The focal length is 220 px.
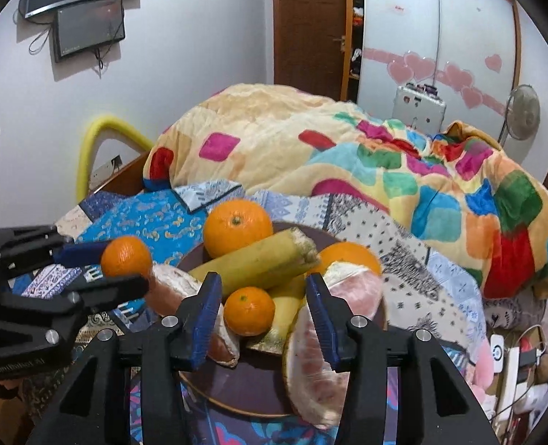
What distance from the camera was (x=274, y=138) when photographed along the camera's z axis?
0.491 meters

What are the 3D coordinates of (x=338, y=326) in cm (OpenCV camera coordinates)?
(2.5, 3.9, 7.6)

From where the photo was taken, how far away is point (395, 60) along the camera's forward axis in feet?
4.028

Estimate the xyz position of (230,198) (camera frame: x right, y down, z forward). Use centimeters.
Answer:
(-7.8, -4.4, 39.5)

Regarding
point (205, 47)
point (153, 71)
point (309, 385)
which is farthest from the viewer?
point (205, 47)

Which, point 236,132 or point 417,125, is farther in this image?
point 417,125

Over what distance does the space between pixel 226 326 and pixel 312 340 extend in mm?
58

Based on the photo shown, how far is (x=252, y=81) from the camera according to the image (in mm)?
2100

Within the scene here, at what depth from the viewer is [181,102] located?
53.64 inches

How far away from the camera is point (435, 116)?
3.522 ft

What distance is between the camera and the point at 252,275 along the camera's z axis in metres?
0.151

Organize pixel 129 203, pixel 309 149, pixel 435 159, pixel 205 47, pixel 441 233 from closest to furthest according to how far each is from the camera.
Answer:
1. pixel 129 203
2. pixel 441 233
3. pixel 309 149
4. pixel 435 159
5. pixel 205 47

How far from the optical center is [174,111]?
1.343 meters

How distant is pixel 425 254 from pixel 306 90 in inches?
97.54

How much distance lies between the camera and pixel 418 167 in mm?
474

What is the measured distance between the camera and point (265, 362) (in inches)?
5.91

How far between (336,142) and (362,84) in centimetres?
142.8

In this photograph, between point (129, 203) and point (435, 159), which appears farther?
point (435, 159)

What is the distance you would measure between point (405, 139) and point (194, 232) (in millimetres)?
806

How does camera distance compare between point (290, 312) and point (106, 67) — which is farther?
point (106, 67)

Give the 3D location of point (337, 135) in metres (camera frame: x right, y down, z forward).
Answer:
(0.179, -0.241, 0.578)

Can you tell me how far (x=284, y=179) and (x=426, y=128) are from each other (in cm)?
136.0

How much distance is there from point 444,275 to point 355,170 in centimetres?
26.2
